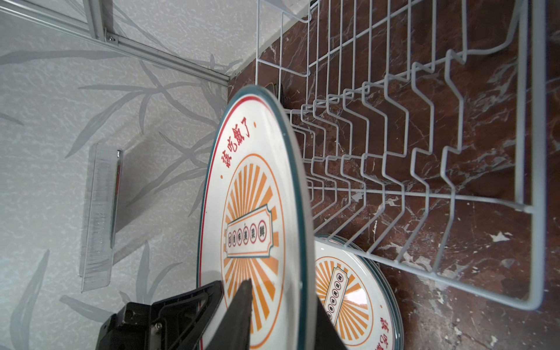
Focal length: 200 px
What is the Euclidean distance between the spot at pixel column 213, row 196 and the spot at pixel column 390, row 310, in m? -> 0.261 meters
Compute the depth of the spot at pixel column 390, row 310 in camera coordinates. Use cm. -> 25.2 centimeters
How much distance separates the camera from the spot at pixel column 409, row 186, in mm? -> 268 millimeters
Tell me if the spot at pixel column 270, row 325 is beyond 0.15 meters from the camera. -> no
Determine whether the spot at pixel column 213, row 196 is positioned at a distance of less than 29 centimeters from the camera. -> yes
